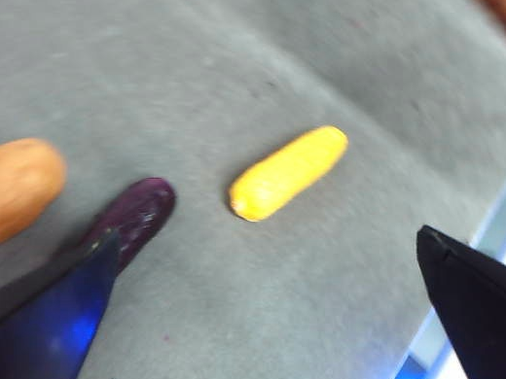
Prompt: What's the actual width across the yellow corn cob near x=268, y=186? Round it. Spell it out.
Response: Four centimetres

Prompt: The yellow corn cob near x=268, y=186 is how far from the camera? Round it. Spell it out.
Response: Thirty-six centimetres

Prompt: What's the as-the-crow-flies distance from the yellow corn cob near x=268, y=186 to the glossy purple eggplant near x=142, y=208? Round it. Spell it out.
Response: Ten centimetres

Prompt: What depth would a depth sensor at the camera report for the glossy purple eggplant near x=142, y=208? Round it. Spell it out.
Response: Thirty-three centimetres

